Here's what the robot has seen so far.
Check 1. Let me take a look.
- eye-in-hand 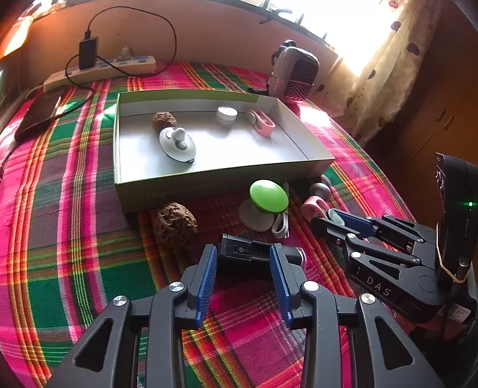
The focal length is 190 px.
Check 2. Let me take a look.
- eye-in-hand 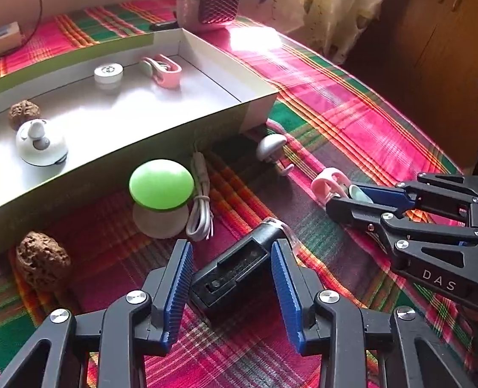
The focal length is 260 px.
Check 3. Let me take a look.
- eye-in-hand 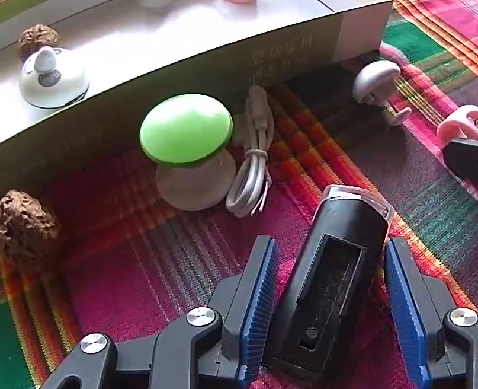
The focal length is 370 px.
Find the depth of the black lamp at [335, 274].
10.7 centimetres

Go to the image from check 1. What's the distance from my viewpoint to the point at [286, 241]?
16.7 centimetres

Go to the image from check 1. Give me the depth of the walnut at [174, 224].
11.6 centimetres

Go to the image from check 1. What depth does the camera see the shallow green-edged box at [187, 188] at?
14.3 centimetres

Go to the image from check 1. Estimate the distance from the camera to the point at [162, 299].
6.5 centimetres

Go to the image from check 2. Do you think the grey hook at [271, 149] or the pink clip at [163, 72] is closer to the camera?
The grey hook

